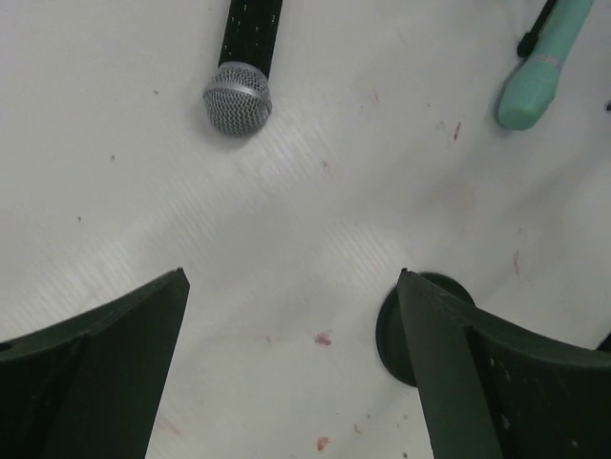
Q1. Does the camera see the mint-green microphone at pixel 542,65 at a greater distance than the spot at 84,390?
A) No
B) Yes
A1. B)

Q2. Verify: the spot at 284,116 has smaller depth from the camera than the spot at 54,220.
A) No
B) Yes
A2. A)

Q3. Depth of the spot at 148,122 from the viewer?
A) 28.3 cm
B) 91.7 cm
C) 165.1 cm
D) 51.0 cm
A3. A)

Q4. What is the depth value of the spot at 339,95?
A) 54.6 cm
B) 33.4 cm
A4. B)

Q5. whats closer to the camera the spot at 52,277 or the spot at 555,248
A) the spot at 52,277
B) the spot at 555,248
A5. A)

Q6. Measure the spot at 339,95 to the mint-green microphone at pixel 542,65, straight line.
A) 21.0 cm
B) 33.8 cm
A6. A)

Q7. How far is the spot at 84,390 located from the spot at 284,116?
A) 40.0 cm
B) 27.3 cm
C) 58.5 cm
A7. B)

